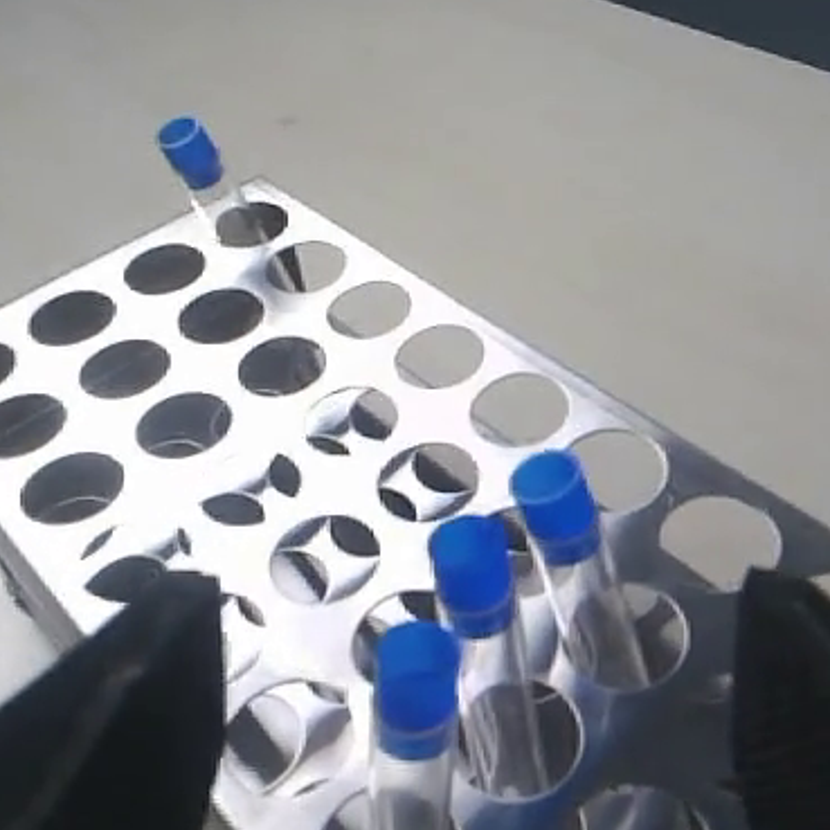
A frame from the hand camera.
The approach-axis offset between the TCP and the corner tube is 170 millimetres.
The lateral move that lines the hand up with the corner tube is 71 millimetres left.
